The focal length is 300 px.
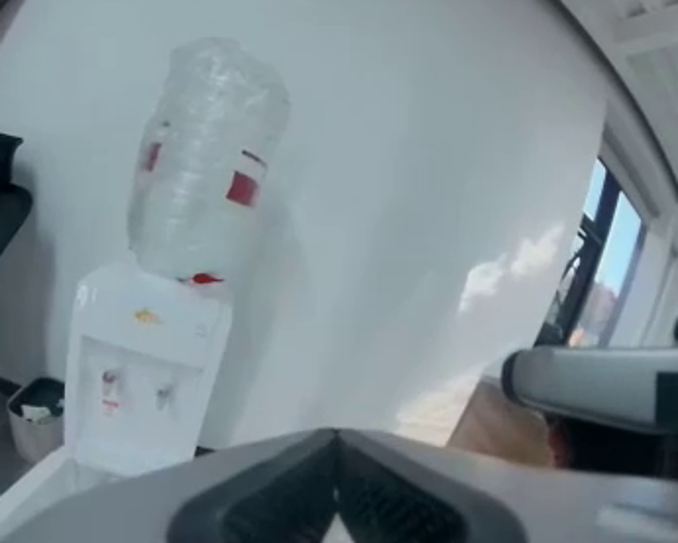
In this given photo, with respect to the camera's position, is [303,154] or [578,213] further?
[578,213]

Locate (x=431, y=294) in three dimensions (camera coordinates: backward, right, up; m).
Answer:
(-1.160, 0.369, -0.088)

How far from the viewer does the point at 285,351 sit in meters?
1.004

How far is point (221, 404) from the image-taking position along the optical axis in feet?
3.152

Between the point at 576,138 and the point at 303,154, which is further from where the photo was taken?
the point at 576,138

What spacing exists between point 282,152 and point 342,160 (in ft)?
0.664

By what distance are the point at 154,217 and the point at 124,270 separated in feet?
0.405

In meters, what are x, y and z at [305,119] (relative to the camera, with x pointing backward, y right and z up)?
(-0.896, -0.102, 0.491)

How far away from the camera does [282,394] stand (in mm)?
1028

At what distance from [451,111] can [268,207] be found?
795 mm

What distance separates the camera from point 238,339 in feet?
3.093

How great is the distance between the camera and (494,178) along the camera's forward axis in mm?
1171

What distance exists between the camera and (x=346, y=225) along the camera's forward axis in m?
1.000

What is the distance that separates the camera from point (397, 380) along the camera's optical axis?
1.185 m

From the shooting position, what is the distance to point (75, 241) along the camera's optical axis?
2.393ft

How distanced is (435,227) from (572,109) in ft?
3.770

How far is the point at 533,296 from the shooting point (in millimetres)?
1385

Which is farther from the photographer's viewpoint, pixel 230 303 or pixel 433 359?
pixel 433 359

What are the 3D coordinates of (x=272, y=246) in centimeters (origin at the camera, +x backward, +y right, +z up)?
(-93.0, -21.3, 8.0)

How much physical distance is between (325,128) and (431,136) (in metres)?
0.409

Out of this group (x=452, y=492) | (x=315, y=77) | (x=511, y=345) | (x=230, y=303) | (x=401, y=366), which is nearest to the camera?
(x=452, y=492)

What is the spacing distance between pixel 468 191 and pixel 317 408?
1047mm

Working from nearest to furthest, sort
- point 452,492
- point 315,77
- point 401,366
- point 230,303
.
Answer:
point 452,492 → point 230,303 → point 315,77 → point 401,366
